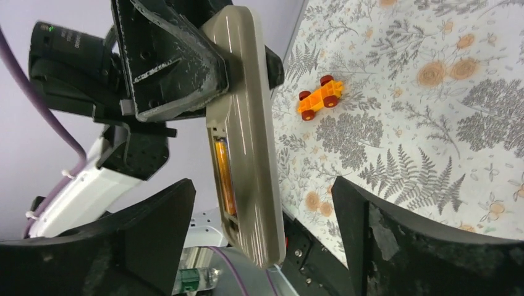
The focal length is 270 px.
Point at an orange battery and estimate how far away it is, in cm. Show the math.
Pixel: (220, 144)
Edges: (219, 138), (230, 214)
Size in pixels = sqrt((230 - 219)^2 + (214 - 138)^2) = 77 px
True size ≈ 4.2 cm
Distance = focal length * true size / size in pixels = 270 * 4.2 / 77 = 14.7 cm
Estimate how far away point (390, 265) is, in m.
0.083
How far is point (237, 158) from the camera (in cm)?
13.2
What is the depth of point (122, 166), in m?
0.291
